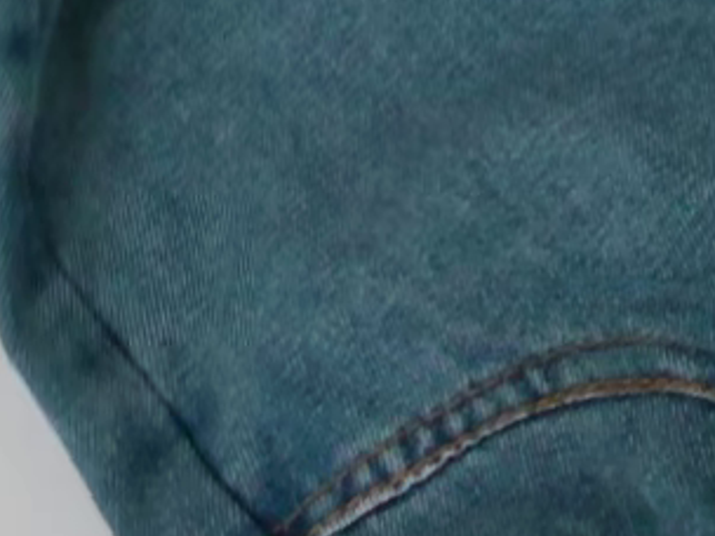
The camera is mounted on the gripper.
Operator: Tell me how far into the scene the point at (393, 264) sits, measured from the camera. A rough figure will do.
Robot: 30 centimeters.
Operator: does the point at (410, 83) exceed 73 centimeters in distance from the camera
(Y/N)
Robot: N.
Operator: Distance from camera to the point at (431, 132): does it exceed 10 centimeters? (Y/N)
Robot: Y.
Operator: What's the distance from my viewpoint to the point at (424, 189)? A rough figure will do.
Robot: 30 centimeters.
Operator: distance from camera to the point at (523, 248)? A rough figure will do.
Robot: 29 centimeters.
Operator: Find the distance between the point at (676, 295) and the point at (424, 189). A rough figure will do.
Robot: 6 centimeters.
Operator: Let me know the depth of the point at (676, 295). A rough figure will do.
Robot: 29 centimeters.
